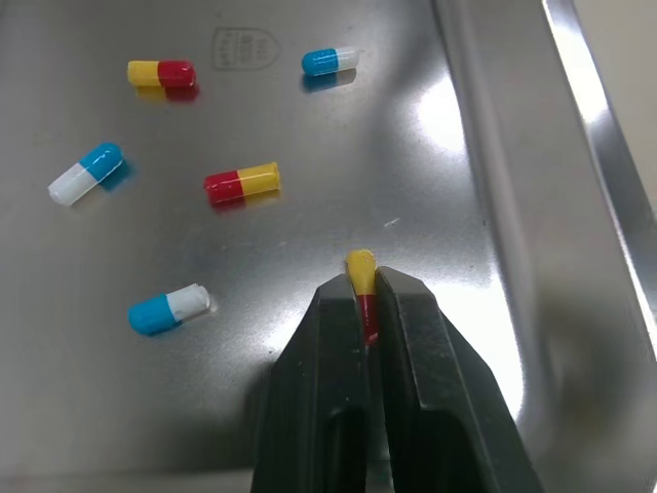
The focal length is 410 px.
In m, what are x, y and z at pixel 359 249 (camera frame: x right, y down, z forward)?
(0.008, 0.000, 0.109)

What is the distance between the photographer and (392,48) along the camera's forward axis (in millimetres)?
136

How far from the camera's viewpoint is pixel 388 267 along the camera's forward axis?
4.08 inches

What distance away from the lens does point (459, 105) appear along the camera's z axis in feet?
0.417

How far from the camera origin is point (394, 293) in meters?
0.087

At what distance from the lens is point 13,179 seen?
0.113 metres

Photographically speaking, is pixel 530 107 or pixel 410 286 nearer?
pixel 410 286

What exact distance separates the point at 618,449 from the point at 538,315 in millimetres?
31

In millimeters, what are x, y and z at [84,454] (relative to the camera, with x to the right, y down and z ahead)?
(-55, 46, 88)

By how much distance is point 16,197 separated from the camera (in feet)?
0.364

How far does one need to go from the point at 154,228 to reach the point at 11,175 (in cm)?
4.6

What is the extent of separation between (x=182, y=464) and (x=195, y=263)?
4.7cm

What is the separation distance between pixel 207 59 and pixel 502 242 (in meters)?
0.109

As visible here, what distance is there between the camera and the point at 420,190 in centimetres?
11.6

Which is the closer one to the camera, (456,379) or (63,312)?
(456,379)

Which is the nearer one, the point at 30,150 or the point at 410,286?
the point at 410,286

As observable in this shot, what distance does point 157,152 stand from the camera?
11.8 cm
